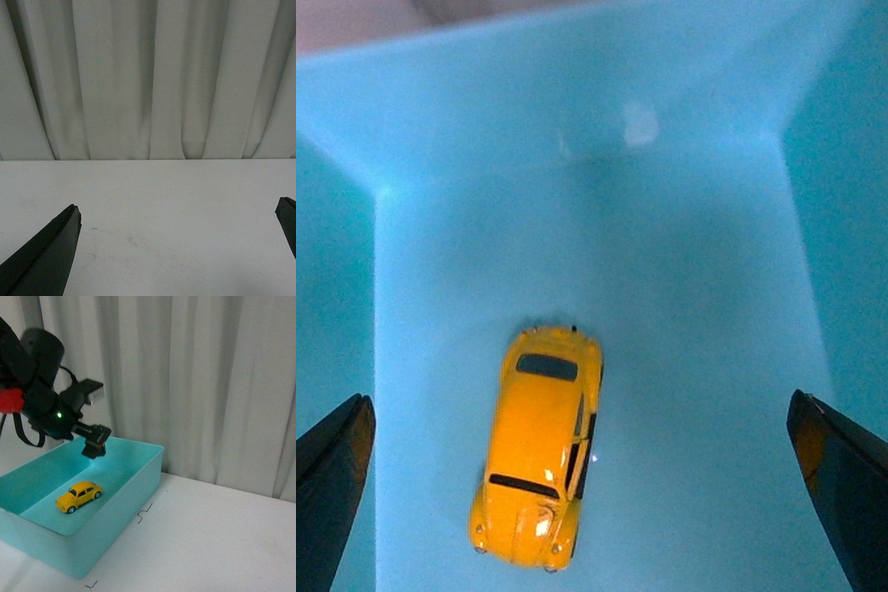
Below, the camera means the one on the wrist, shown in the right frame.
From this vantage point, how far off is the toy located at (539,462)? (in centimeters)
About 19.7 centimeters.
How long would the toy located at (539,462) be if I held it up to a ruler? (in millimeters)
About 98 millimeters.
